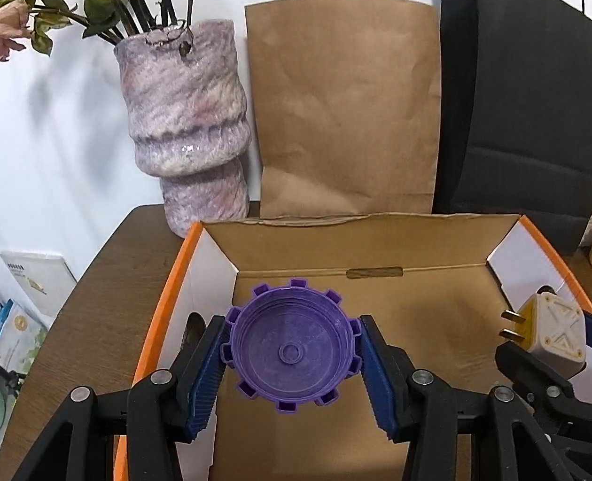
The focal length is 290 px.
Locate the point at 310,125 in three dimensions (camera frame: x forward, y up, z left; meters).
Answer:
(0.283, 0.119, -0.015)

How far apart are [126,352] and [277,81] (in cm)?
29.9

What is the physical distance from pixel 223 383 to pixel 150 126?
0.738 feet

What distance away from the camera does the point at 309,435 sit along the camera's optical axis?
15.9cm

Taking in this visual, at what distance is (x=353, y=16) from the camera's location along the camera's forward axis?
0.692 ft

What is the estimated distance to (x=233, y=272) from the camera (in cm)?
26.7

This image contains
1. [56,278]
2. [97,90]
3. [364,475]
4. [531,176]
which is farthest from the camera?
[56,278]

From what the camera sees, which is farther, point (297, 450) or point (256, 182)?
point (256, 182)

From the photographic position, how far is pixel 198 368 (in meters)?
0.075

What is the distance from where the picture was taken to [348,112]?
0.266 metres

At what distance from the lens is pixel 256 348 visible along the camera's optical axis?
0.100 m

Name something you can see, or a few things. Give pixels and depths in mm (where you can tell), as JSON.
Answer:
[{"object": "adapter", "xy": [552, 334]}, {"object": "black paper bag", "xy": [528, 112]}, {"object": "brown paper bag", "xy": [345, 107], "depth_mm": 264}, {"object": "purple notched lid", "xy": [291, 348], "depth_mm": 103}, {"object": "open cardboard box", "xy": [387, 306], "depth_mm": 244}, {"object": "mottled purple vase", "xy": [185, 126], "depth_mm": 227}]

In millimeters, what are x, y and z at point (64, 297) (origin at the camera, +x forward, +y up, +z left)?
(648, -166, 692)

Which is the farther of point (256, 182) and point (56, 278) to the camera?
point (56, 278)

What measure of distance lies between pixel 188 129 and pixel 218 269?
0.418ft

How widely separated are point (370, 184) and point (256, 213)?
0.145 meters

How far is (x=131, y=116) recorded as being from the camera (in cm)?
22.7

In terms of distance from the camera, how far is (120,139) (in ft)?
1.177
